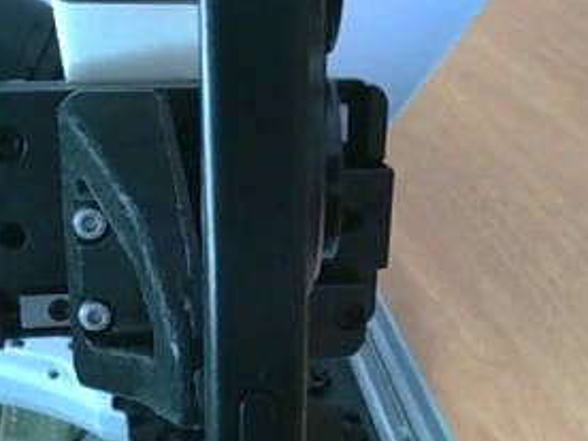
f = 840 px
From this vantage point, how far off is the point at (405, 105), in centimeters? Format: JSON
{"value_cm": 67.6}
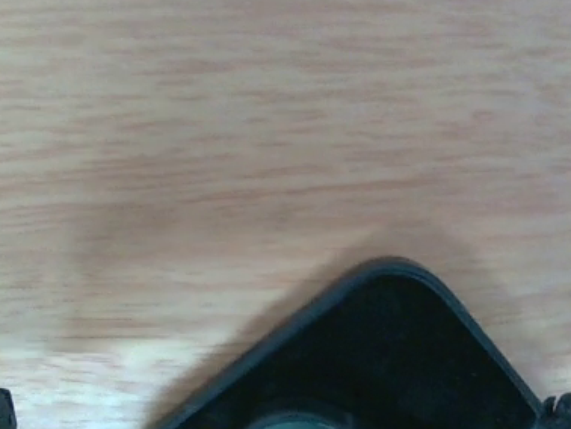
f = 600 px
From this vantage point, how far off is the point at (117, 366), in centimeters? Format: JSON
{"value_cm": 11.1}
